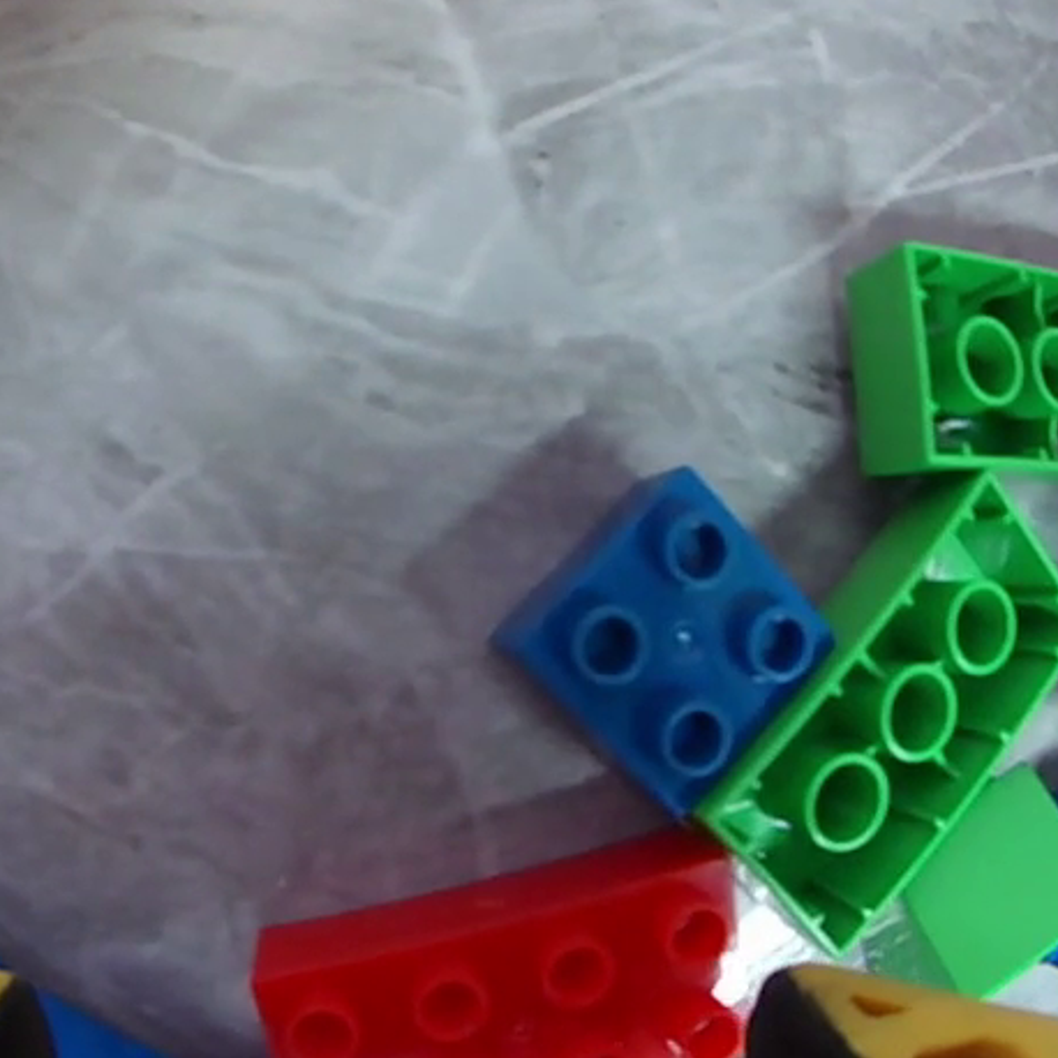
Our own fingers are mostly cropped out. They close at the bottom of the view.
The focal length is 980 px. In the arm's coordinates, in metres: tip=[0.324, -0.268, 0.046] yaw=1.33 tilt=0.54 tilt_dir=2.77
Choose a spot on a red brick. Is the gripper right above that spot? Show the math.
Red brick: pixel (502, 992)
Where the gripper would land: (410, 956)
Offset right in the picture ≈ 0.012 m
Offset up in the picture ≈ -0.005 m
Picture right, in the arm's axes = (cos(yaw), sin(yaw)) = (cos(1.33), sin(1.33)) = (0.238, 0.971)
Picture up, in the arm's axes = (-sin(yaw), cos(yaw)) = (-0.971, 0.238)
Move = offset right · picture right + offset up · picture up = 0.012 · (0.238, 0.971) + (-0.005) · (-0.971, 0.238) = (0.008, 0.010) m
Goal = tip + move = (0.324, -0.268) + (0.008, 0.010) = (0.332, -0.258) m
Distance to move = √(0.008² + 0.010²) = 0.013 m
Lined up (within 0.02 m)? 0.013 < 0.02, so yes
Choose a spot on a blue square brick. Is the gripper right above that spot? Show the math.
Blue square brick: pixel (671, 634)
Where the gripper would land: (410, 956)
Offset right in the picture ≈ 0.032 m
Offset up in the picture ≈ 0.039 m
Picture right, in the arm's axes = (cos(yaw), sin(yaw)) = (cos(1.33), sin(1.33)) = (0.238, 0.971)
Picture up, in the arm's axes = (-sin(yaw), cos(yaw)) = (-0.971, 0.238)
Move = offset right · picture right + offset up · picture up = 0.032 · (0.238, 0.971) + 0.039 · (-0.971, 0.238) = (-0.030, 0.040) m
Goal = tip + move = (0.324, -0.268) + (-0.030, 0.040) = (0.294, -0.228) m
Distance to move = √((-0.030)² + 0.040²) = 0.050 m
Lined up (within 0.02 m)? 0.050 ≥ 0.02, so no
